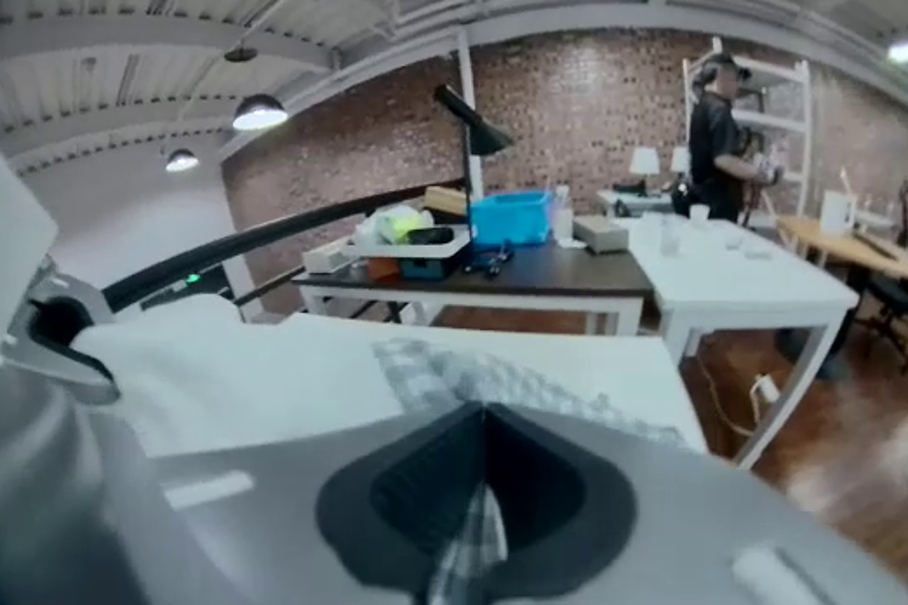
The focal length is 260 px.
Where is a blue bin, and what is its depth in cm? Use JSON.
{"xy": [507, 218], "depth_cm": 92.3}
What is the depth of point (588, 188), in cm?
247.7
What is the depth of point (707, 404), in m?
0.950
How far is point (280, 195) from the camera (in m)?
3.837
